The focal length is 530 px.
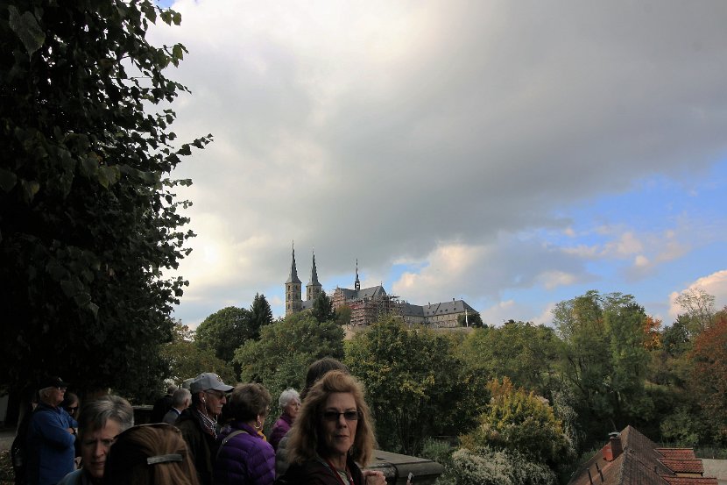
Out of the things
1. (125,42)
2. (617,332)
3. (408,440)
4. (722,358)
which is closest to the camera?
(125,42)

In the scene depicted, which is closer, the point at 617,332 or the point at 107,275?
the point at 107,275

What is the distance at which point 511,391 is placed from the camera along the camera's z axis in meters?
35.4

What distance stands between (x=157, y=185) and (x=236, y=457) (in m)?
2.97

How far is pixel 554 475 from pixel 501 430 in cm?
368

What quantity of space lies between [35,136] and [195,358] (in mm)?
35823

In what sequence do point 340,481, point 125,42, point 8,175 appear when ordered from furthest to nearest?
1. point 125,42
2. point 8,175
3. point 340,481

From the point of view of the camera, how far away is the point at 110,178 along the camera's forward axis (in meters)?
3.84

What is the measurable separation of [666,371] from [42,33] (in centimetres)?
4937

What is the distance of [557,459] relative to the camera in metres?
29.3

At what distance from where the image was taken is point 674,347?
54.7m

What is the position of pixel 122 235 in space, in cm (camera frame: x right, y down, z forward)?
(-263, -8, 581)

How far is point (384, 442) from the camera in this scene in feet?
90.7

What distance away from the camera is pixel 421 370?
90.9 feet

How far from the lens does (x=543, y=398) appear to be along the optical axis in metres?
38.2

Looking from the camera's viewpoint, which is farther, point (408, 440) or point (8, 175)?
point (408, 440)

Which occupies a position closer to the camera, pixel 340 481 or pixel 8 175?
pixel 340 481

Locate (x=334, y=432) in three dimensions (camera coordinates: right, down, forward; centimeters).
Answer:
(-13, 85, 239)

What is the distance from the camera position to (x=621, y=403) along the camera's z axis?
132 feet

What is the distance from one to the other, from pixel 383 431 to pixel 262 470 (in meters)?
26.2

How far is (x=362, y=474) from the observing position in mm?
2447

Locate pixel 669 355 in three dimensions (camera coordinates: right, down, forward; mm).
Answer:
(28324, 10454, 49250)

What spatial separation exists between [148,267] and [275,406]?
2867 centimetres
